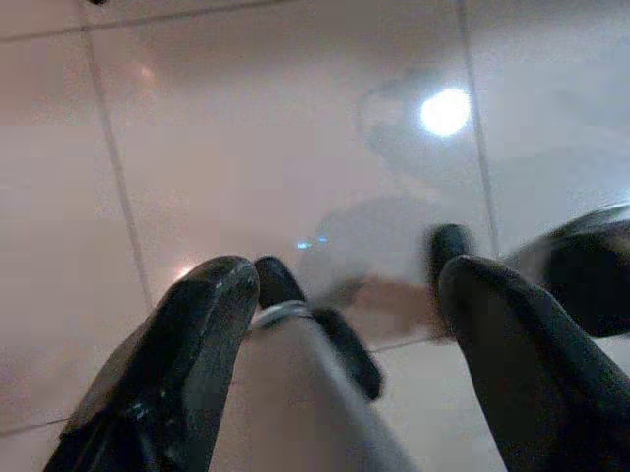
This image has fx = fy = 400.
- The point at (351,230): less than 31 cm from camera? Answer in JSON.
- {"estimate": false}
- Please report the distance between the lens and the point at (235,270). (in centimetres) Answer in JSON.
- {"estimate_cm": 9.0}
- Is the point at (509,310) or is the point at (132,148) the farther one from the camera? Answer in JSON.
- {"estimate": "point at (132,148)"}
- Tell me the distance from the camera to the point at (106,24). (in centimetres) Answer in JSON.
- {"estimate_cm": 58.5}
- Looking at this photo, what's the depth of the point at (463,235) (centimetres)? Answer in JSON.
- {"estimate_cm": 65.5}
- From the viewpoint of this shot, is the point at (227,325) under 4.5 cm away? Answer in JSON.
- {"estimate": false}
